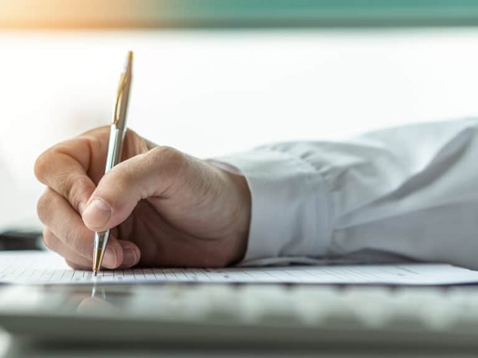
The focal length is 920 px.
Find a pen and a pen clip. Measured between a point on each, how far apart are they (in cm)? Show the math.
Pen: pixel (114, 150), depth ≈ 53.2 cm
Pen clip: pixel (119, 99), depth ≈ 54.8 cm
Offset across the image ≈ 3.1 cm
Depth offset = 54.8 − 53.2 = 1.6 cm
Distance = √(offset across the image² + depth offset²) = √(3.1² + 1.6²) = 3.5 cm
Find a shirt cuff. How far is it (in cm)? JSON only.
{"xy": [284, 205], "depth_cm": 55.6}
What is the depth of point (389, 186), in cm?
57.7
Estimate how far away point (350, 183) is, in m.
0.57
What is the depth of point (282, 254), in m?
0.56
